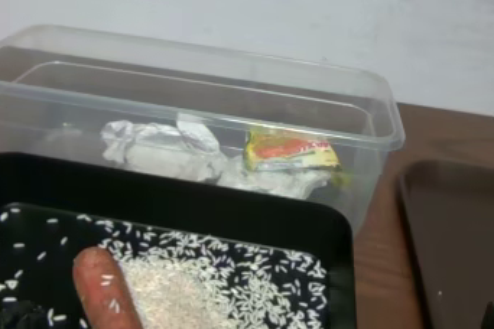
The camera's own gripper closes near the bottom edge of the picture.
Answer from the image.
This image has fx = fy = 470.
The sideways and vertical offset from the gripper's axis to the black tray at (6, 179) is 193 millimeters left and 96 millimeters down.
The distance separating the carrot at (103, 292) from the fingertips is 199 millimeters.
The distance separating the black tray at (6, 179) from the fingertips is 319 millimeters.
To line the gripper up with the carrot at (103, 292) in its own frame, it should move 91 millimeters left and 114 millimeters down.
